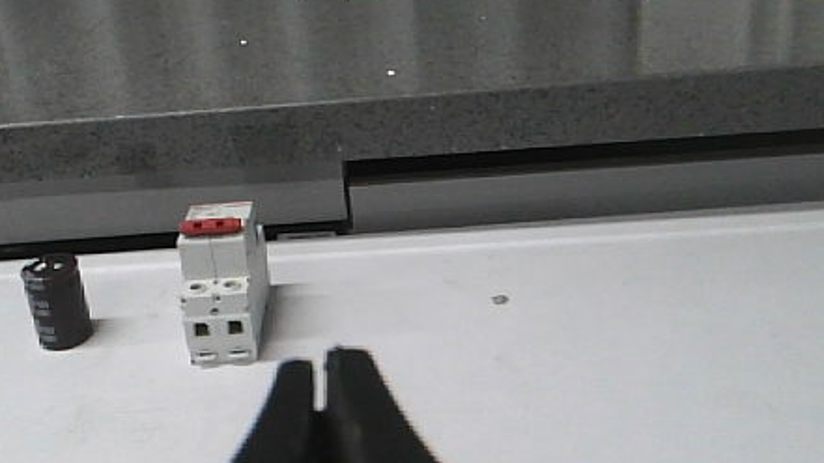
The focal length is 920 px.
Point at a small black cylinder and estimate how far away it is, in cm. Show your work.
Location: (55, 294)
Edge pixels: (45, 256), (70, 348)
Size in the image = sqrt((70 - 45)**2 + (348 - 256)**2) = 95 px
Actual size ~ 5.2 cm
Depth = focal length * actual size / size in the image = 920 * 5.2 / 95 = 50.4 cm
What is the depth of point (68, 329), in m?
0.504
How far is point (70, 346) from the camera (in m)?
0.508
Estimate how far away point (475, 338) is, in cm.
47.5
